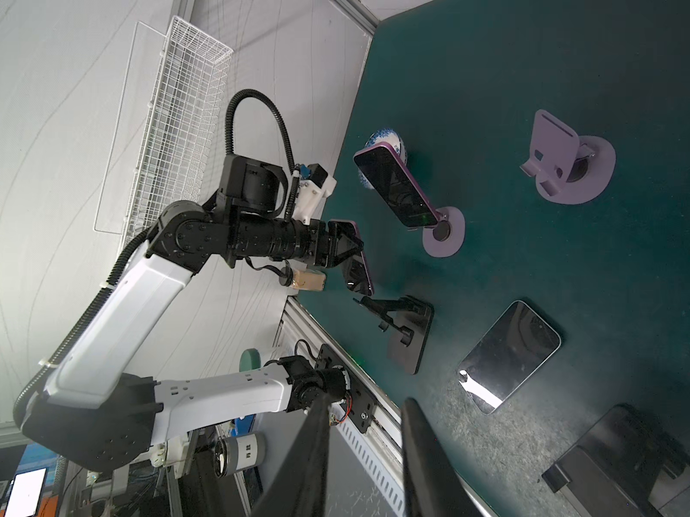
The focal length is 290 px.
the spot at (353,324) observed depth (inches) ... 25.0
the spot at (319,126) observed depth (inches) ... 29.3
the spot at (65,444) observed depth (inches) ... 12.7
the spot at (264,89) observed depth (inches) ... 25.6
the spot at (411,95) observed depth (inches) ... 24.0
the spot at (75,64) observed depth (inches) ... 18.7
